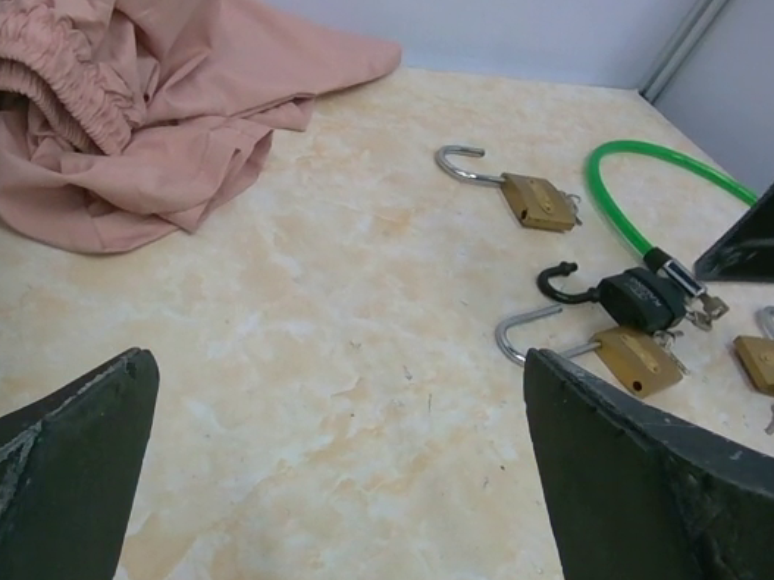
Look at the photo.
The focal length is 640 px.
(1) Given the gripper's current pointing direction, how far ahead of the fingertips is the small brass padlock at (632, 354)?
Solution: 178 mm
